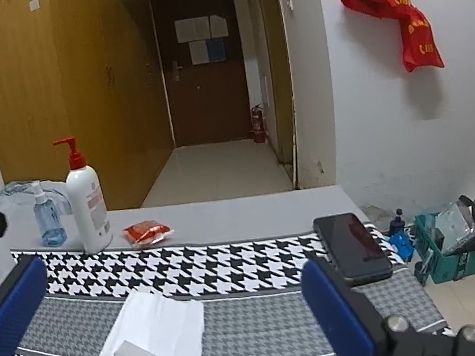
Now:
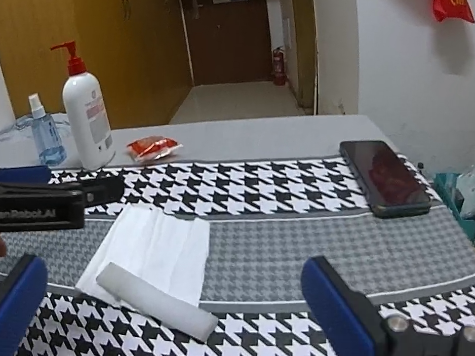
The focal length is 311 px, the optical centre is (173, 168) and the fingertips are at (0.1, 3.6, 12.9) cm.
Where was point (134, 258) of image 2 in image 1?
[143, 336]
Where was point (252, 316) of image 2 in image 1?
out of view
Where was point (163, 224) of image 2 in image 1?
[164, 306]
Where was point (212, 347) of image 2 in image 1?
out of view
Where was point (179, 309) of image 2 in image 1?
out of view
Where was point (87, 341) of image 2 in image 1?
out of view
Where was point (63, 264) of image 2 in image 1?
[80, 341]
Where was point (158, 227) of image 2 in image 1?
[160, 309]
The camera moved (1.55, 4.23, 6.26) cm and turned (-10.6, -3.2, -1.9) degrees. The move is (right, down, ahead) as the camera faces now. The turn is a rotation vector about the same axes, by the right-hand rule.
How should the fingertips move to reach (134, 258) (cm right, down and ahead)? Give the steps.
Same point in image 1: (143, 336)
Lens distortion: too large to triangulate
Estimated depth ≈ 27.5 cm
Right of the camera ≈ -3.6 cm
Down from the camera ≈ 8.2 cm
From the fingertips = (right, down, depth) − fingertips = (-3.6, 8.2, 27.5) − (0.1, 3.6, 12.9) = (-3.7, 4.6, 14.6) cm
If I closed now, would that point be between the fingertips? no
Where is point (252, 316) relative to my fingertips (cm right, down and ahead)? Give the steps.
Same point in image 1: out of view, so can't triangulate
Estimated depth ≈ 21.0 cm
Right of the camera ≈ 6.0 cm
Down from the camera ≈ 11.1 cm
From the fingertips = (right, down, depth) − fingertips = (6.0, 11.1, 21.0) − (0.1, 3.6, 12.9) = (5.9, 7.5, 8.1) cm
If I closed now, would that point be between the fingertips? no
